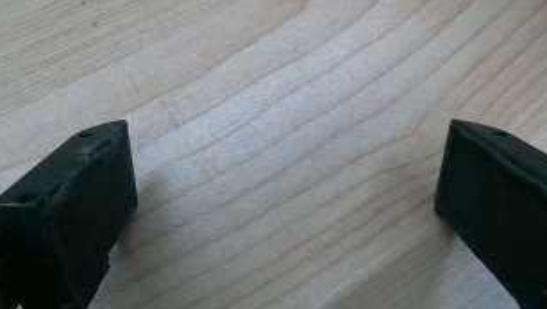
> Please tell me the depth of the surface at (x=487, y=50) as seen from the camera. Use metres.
0.124
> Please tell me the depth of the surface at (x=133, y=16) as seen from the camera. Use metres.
0.124
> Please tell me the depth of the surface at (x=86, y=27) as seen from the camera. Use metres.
0.122
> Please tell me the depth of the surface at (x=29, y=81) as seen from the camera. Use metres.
0.113
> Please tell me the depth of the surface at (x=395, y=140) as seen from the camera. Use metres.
0.110
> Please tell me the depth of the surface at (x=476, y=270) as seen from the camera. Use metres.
0.096
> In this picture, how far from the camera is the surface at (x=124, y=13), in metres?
0.125
